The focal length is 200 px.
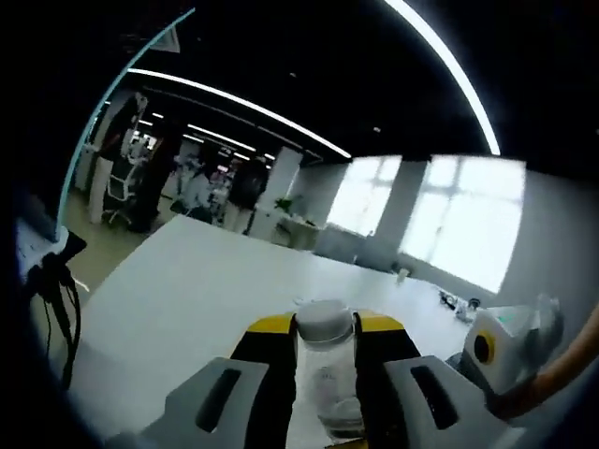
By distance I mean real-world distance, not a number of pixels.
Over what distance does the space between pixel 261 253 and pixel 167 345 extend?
0.64 metres

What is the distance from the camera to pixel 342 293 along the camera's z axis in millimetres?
710

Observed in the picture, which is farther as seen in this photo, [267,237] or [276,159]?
[276,159]

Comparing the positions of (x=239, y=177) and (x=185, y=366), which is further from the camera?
(x=239, y=177)

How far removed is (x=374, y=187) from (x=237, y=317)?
149.66 inches

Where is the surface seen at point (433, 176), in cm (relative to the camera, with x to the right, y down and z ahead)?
(185.2, -86.9, 275.2)

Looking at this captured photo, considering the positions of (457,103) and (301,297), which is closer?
(301,297)

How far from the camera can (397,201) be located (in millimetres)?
3239

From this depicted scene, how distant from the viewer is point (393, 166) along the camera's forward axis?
11.539ft

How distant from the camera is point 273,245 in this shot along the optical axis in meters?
1.04

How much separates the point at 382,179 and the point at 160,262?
12.616 feet

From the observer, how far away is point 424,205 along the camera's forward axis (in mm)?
2787

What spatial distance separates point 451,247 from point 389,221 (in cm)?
121.4

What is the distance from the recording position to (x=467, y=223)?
2.13 m

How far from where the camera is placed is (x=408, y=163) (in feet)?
10.60

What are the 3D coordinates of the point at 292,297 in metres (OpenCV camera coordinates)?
(-0.074, 0.186, 0.520)

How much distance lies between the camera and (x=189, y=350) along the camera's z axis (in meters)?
0.20
